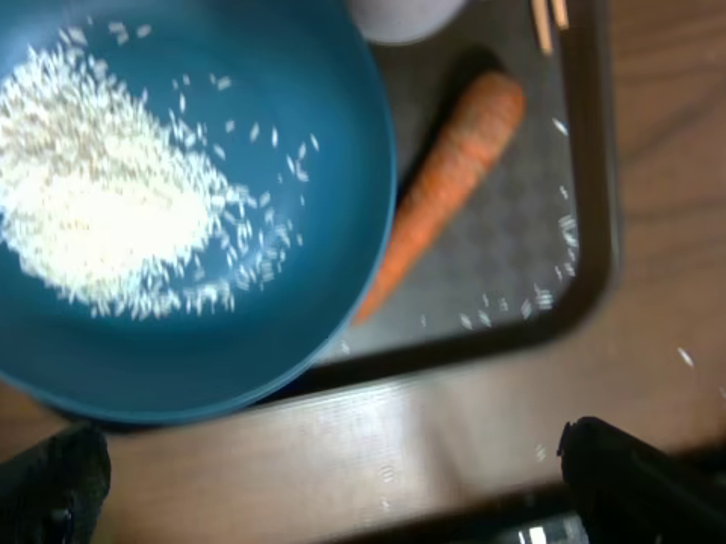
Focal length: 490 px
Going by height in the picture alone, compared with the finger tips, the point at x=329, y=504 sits lower.
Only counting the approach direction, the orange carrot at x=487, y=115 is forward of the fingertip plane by 13.7 centimeters.
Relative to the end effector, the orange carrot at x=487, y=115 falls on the right.
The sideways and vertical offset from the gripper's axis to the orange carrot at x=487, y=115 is 6.4 centimeters to the right and 4.2 centimeters up.
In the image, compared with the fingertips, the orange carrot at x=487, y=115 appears higher.
